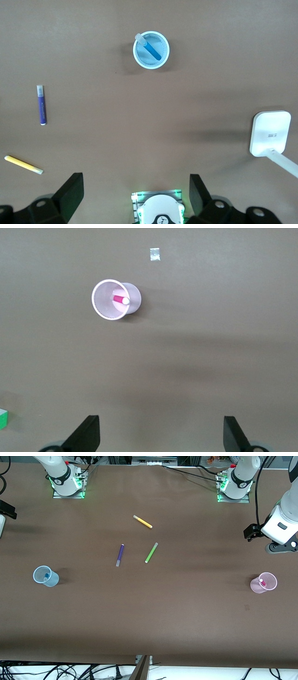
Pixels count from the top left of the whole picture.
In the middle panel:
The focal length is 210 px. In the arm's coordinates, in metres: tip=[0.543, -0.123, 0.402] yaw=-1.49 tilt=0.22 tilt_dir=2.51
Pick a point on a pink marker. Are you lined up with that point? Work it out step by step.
Pink marker: pixel (120, 299)
Going straight down, the gripper lands at: (194, 325)
Error right in the picture ≈ -0.190 m
Error up in the picture ≈ 0.070 m
Picture right, in the arm's axes = (cos(yaw), sin(yaw)) = (cos(-1.49), sin(-1.49)) = (0.081, -0.997)
Picture up, in the arm's axes = (-sin(yaw), cos(yaw)) = (0.997, 0.081)
Move = error right × picture right + error up × picture up = -0.190 × (0.081, -0.997) + 0.070 × (0.997, 0.081) = (0.054, 0.195) m
Goal = tip + move = (0.543, -0.123) + (0.054, 0.195) = (0.597, 0.072) m
Distance to move = √(0.054² + 0.195²) = 0.202 m
Lined up (within 0.02 m)? 0.202 ≥ 0.02, so no
